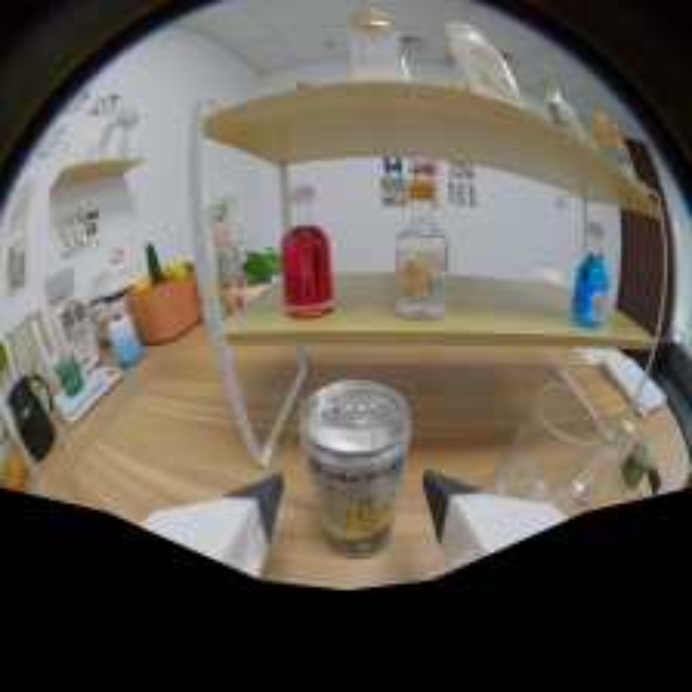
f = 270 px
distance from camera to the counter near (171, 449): 10.7 inches
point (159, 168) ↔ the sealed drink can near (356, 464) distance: 51.2 inches
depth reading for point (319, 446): 4.3 inches
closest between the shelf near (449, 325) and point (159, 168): The shelf near (449, 325)
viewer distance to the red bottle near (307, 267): 7.2 inches
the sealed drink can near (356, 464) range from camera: 4.2 inches
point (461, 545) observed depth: 2.7 inches
